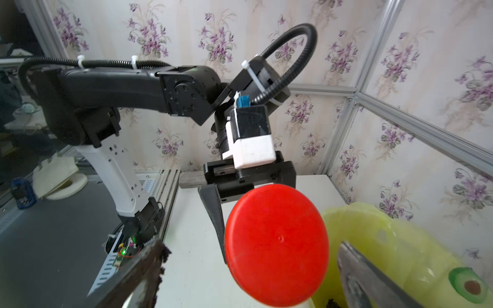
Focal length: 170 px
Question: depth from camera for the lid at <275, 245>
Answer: Maybe 113 mm.

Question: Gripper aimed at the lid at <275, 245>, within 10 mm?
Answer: no

